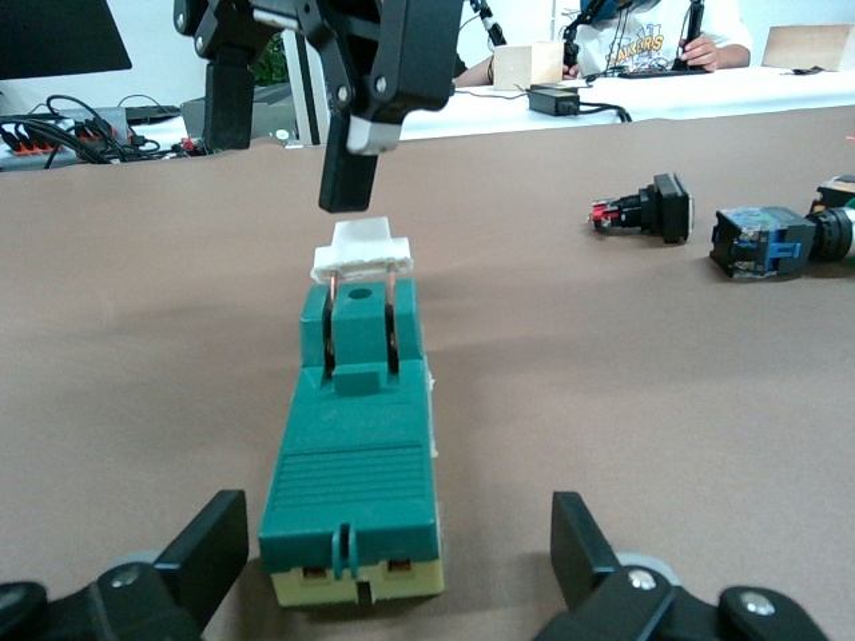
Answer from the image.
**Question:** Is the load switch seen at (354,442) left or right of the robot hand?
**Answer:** Left.

